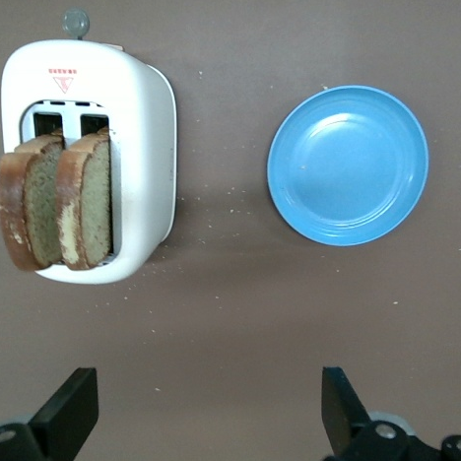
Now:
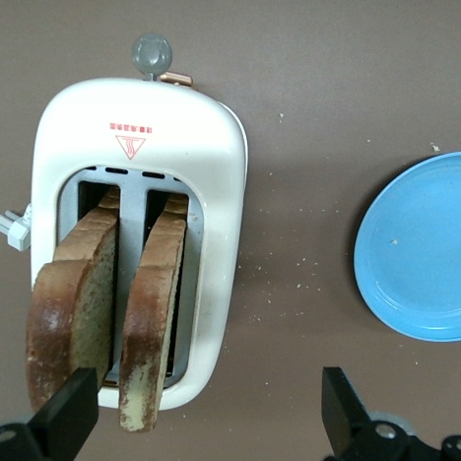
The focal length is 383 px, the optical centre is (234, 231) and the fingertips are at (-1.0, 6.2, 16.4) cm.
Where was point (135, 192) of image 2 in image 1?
[72, 117]
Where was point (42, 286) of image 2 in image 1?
[4, 162]
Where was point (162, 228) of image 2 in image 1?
[88, 136]
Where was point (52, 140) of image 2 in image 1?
[12, 85]
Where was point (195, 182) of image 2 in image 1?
[111, 106]
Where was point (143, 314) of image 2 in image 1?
[66, 173]
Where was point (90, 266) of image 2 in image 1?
[37, 157]
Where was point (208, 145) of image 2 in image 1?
[116, 79]
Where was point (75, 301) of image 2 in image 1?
[26, 173]
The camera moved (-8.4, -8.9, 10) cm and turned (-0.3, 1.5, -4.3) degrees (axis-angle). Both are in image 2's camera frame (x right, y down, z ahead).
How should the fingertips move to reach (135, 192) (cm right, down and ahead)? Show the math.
Match in image 1: (72, 117)
Lens distortion: small
Without the rotation = (72, 117) rotated by (0.3, -1.5, 4.3) degrees = (69, 101)
Shift in y = 101 - 192 = -91 px
Pixels from centre = 101 - 231 = -130 px
Depth = (focal length * move down - pixels from centre * move ahead) / shift = (383 * (-8.9) - (-130) * 10) / (-91) = (-3408.7 - (-1300)) / (-91) = -2108.7 / (-91) = 23.2 cm
Right of the camera = (x - centre x) * depth / focal length = (135 - 234) * 23.2 / 383 = -6.0 cm
Down from the camera = (y - centre y) * depth / focal length = (192 - 231) * 23.2 / 383 = -2.4 cm
From the fingertips = (right, down, depth) - fingertips = (-6.0, -2.4, 23.2) - (-1.0, 6.2, 16.4) = (-5.0, -8.6, 6.8) cm
Would the fingertips close on that exact spot? no
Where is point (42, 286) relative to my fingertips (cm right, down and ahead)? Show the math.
Match in image 1: (4, 162)
Lens distortion: small
Without the rotation = (4, 162) rotated by (0.3, -1.5, 4.3) degrees = (-4, 141)
Shift in y = 141 - 286 = -145 px
Pixels from centre = 141 - 231 = -90 px
Depth = (focal length * move down - pixels from centre * move ahead) / shift = (383 * (-8.9) - (-90) * 10) / (-145) = (-3408.7 - (-900)) / (-145) = -2508.7 / (-145) = 17.3 cm
Right of the camera = (x - centre x) * depth / focal length = (42 - 234) * 17.3 / 383 = -8.7 cm
Down from the camera = (y - centre y) * depth / focal length = (286 - 231) * 17.3 / 383 = 2.5 cm
From the fingertips = (right, down, depth) - fingertips = (-8.7, 2.5, 17.3) - (-1.0, 6.2, 16.4) = (-7.7, -3.7, 0.9) cm
Would the fingertips close on that exact spot? no
